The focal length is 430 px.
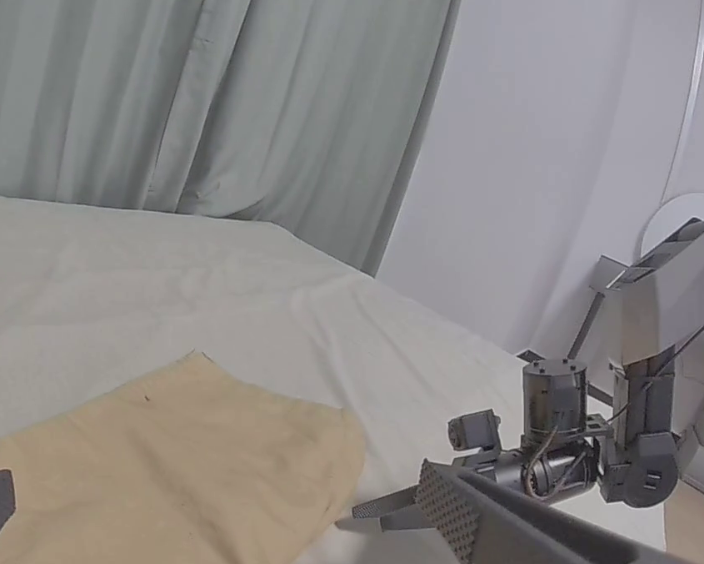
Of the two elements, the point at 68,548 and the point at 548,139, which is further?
the point at 548,139

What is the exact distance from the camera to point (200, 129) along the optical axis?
1.242m

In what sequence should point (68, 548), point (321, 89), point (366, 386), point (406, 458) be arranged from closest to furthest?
point (68, 548), point (406, 458), point (366, 386), point (321, 89)

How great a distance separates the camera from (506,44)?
2015mm

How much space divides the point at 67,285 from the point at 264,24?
1.114 meters

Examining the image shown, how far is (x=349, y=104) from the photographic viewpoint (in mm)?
1795

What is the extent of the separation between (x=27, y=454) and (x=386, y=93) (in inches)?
77.61

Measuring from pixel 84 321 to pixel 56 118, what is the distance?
740 mm

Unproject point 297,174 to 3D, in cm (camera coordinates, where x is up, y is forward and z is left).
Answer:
(43.4, 173.0, 20.8)

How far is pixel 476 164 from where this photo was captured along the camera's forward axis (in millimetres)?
2173

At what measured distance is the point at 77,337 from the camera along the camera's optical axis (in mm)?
466

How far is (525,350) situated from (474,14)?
1.736 m

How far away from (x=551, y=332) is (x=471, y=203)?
0.864m

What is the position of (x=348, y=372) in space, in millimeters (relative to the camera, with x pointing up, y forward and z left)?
(-145, 708, 2)

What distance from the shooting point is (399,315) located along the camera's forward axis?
115.8cm

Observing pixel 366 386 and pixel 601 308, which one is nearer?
pixel 366 386

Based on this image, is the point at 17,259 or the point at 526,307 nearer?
the point at 17,259

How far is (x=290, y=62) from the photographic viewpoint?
1417 millimetres

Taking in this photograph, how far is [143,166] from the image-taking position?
1.192m

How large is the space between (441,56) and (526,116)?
506 millimetres

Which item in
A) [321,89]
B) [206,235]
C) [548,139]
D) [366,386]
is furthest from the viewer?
[548,139]

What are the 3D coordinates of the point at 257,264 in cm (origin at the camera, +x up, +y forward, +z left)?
(4.4, 110.3, 24.0)

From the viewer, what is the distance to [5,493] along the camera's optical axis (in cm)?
7.0
